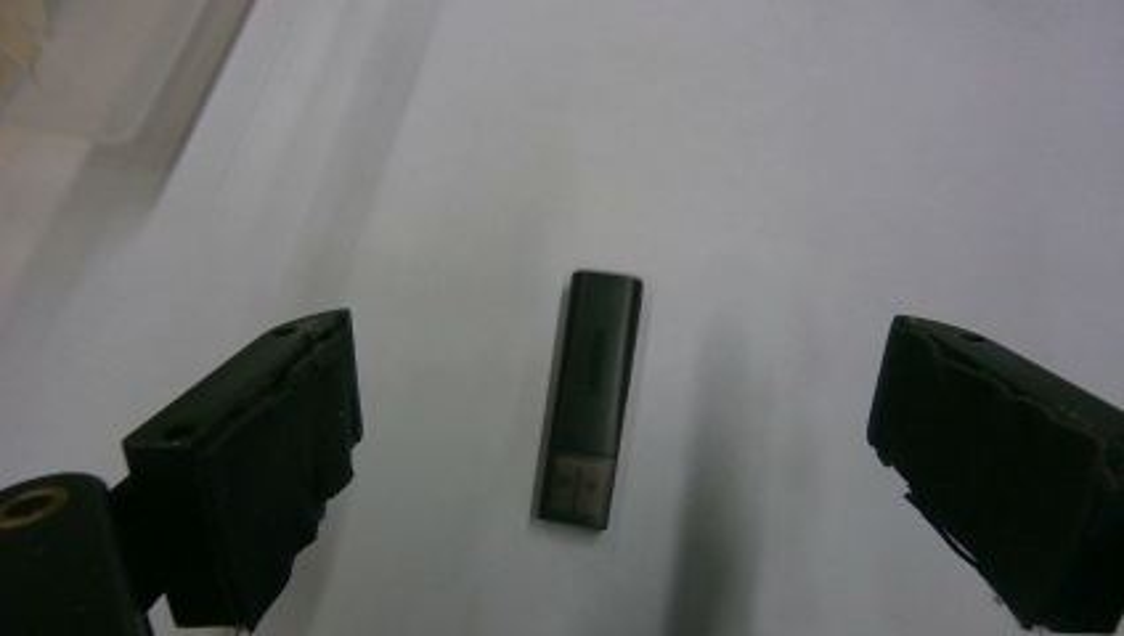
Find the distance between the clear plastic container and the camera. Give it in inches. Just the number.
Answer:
7.3
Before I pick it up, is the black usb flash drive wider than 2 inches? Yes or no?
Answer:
No.
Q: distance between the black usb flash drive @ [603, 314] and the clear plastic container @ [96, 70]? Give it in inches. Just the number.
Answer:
7.3
